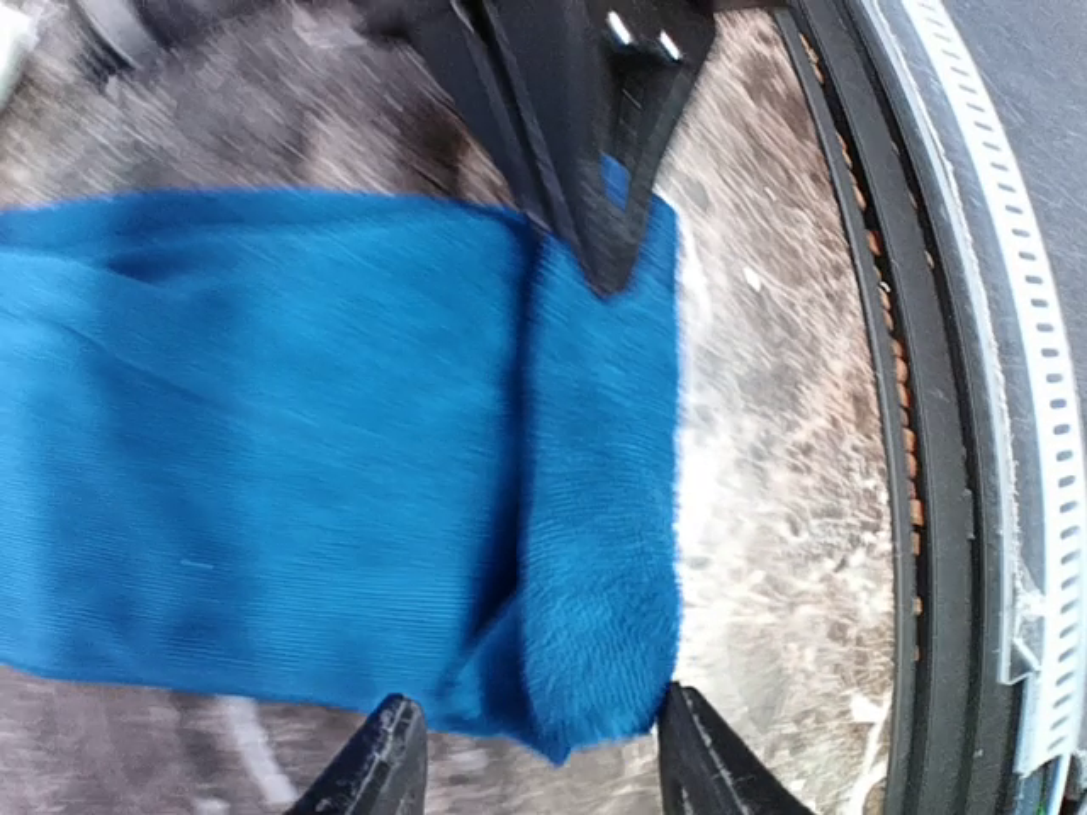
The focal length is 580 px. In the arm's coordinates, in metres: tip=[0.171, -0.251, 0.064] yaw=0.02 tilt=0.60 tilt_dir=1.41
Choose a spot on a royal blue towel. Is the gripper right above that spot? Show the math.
Royal blue towel: pixel (337, 449)
Spot straight below the gripper: (526, 672)
Gap right in the picture ≈ -0.045 m
Gap up in the picture ≈ 0.052 m
Picture right, in the arm's axes = (cos(yaw), sin(yaw)) = (cos(0.02), sin(0.02)) = (1.000, 0.020)
Picture up, in the arm's axes = (-sin(yaw), cos(yaw)) = (-0.020, 1.000)
Move = gap right × picture right + gap up × picture up = -0.045 × (1.000, 0.020) + 0.052 × (-0.020, 1.000) = (-0.046, 0.051) m
Target = tip + move = (0.171, -0.251) + (-0.046, 0.051) = (0.125, -0.200) m
Distance to move = √((-0.046)² + 0.051²) = 0.069 m
Lined up (within 0.02 m)? 0.069 ≥ 0.02, so no
